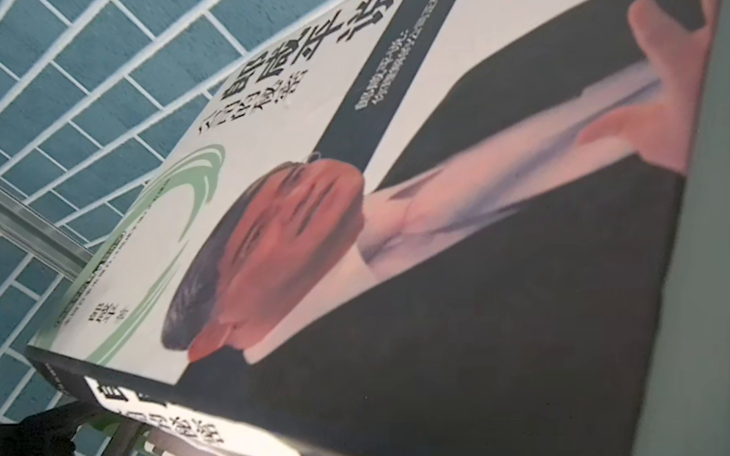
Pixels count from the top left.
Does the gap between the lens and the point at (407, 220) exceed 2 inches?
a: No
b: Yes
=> b
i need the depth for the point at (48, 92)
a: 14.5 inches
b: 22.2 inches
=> b
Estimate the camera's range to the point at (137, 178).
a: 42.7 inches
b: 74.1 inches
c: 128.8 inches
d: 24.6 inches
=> d
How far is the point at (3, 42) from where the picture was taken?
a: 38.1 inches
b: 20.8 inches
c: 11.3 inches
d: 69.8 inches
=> b
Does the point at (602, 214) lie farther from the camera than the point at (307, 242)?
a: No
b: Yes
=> a
